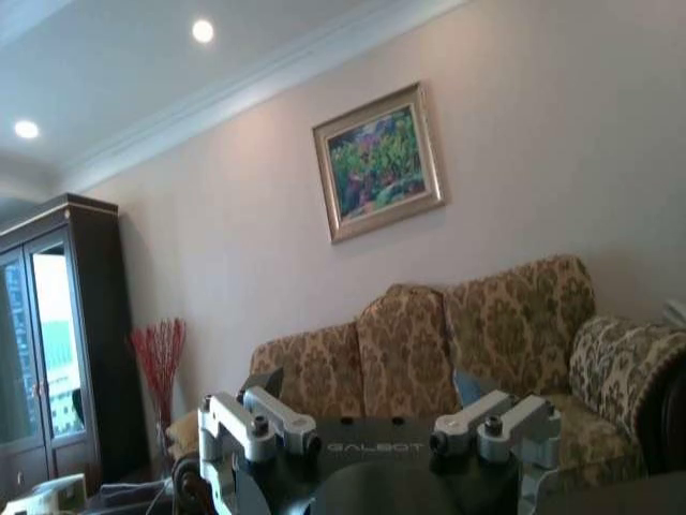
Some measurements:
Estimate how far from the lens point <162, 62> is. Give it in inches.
Roughly 93.8 in.
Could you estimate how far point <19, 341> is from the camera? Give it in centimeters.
Roughly 263.5 cm.
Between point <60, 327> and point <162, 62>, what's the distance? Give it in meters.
Roughly 1.630 m.
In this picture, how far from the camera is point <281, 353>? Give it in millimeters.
Roughly 2248 mm.
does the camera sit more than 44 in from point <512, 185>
Yes.
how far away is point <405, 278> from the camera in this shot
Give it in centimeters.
Roughly 235.9 cm.
